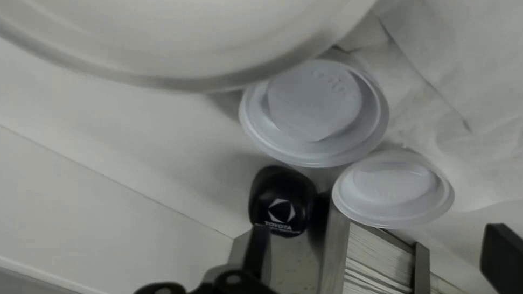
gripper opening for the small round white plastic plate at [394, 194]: 0.09 metres
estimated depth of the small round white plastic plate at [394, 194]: 0.33 metres
